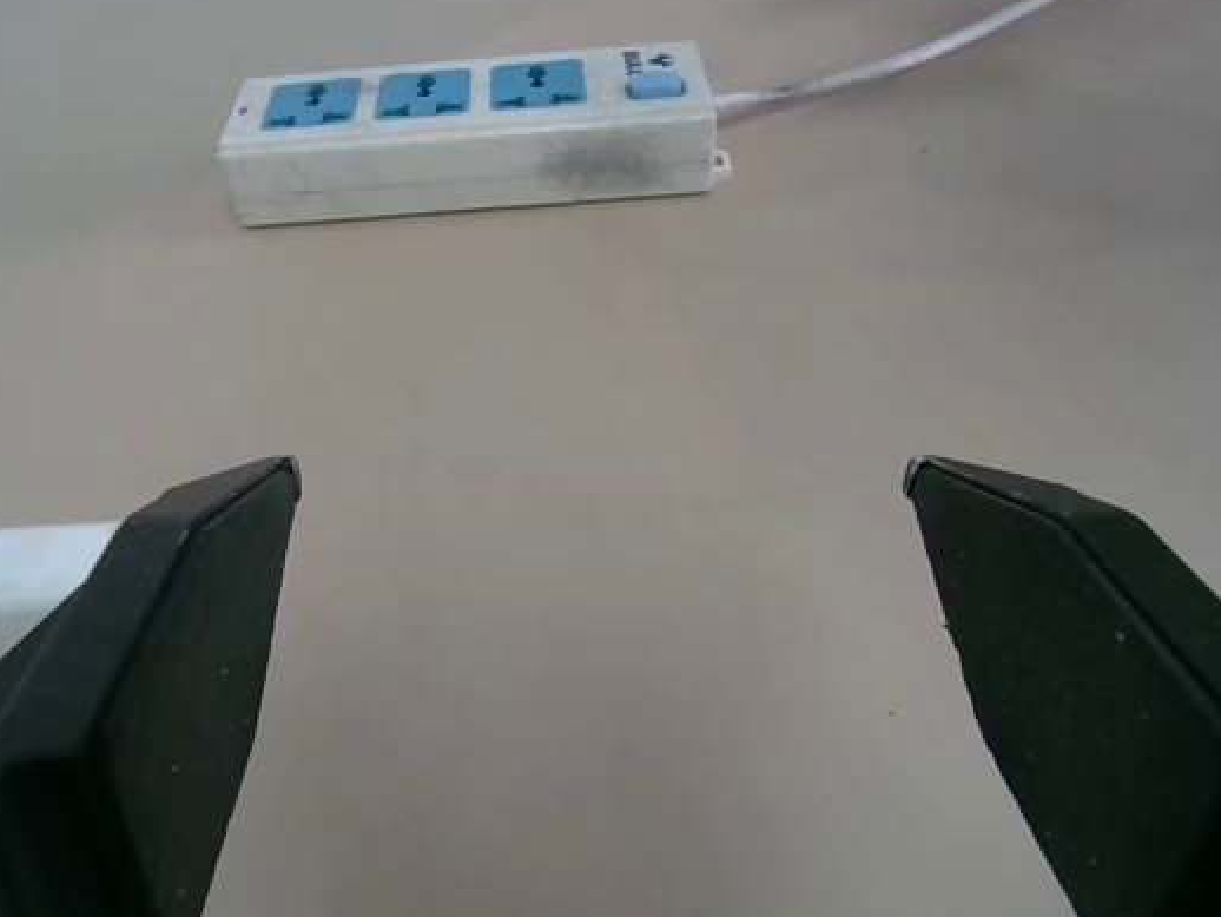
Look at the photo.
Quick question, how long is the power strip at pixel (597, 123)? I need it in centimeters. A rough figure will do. around 17 cm
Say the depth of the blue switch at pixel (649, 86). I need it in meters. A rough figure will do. Roughly 0.31 m from the viewpoint.
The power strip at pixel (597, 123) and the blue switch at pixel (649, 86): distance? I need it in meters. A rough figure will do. The distance is about 0.02 m.
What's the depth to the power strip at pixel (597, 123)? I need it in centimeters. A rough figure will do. Somewhere near 31 cm.
